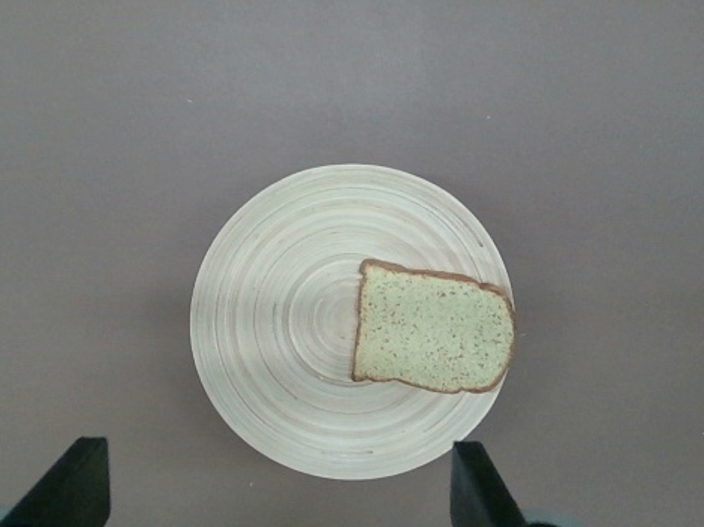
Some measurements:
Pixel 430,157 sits 54.9 centimeters from the camera.
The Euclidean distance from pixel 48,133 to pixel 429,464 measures 49.6 centimeters.
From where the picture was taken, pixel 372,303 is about 53.9 centimeters away.
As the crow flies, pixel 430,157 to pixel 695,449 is 39.5 centimeters.
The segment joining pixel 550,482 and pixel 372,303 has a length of 26.8 centimeters.
